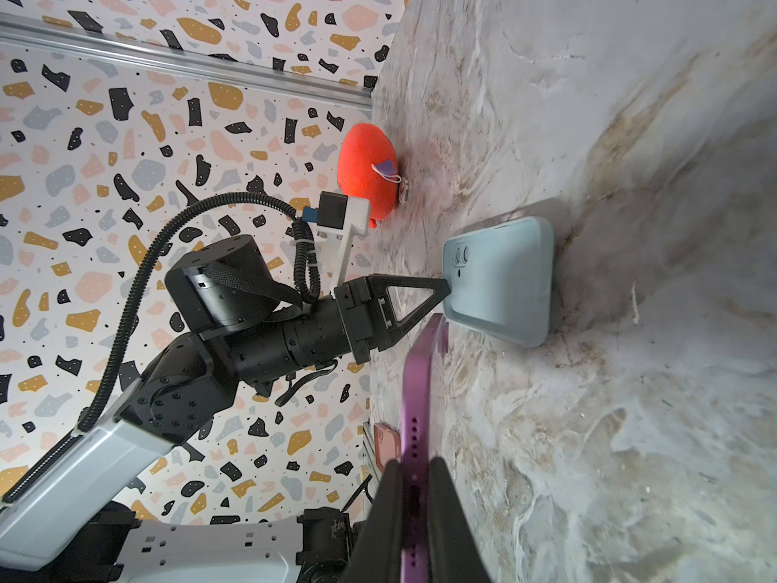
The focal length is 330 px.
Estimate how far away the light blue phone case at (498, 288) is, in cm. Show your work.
Actual size ≈ 7.8 cm
Edge pixels: (498, 225), (498, 337)
Size in the image = 337 − 225 = 112 px
Distance = focal length × actual size / size in the image = 330 × 7.8 / 112 = 23.0 cm
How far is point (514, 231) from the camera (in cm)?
22.4
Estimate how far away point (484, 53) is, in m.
0.279
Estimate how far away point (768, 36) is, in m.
0.108
